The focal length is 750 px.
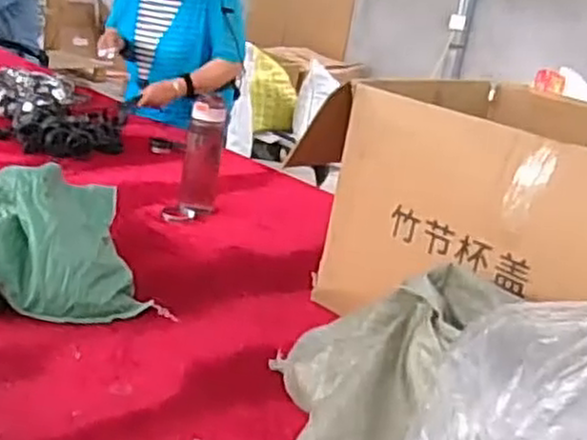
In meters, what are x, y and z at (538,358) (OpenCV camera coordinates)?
(0.210, 0.118, 0.698)

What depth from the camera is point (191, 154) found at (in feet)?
5.073

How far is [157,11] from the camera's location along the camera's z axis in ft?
7.714

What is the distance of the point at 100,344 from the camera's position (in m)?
1.049

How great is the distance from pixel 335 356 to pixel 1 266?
1.564 ft

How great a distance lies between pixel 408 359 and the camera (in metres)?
0.879

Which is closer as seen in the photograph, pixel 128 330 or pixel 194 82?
pixel 128 330

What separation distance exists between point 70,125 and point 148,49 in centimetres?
53.7

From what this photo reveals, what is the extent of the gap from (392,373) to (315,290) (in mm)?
410

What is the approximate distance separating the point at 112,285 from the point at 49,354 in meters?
0.158

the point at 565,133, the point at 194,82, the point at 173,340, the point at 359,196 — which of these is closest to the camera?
the point at 173,340

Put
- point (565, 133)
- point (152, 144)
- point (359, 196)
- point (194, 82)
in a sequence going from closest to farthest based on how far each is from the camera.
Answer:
1. point (359, 196)
2. point (565, 133)
3. point (152, 144)
4. point (194, 82)

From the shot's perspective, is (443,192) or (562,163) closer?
(562,163)

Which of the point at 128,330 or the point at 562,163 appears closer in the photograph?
the point at 562,163

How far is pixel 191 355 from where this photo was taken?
1.068 metres

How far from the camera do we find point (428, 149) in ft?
3.652

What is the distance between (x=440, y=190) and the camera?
1.108m

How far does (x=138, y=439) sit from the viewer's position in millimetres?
878

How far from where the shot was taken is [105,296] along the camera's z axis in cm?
110.1

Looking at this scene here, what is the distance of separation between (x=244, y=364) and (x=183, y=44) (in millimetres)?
1419

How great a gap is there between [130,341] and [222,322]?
156 mm

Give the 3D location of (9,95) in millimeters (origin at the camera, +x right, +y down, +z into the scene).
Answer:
(-858, -373, 2168)

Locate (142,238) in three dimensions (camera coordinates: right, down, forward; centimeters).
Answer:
(-29.2, 3.6, 143.4)
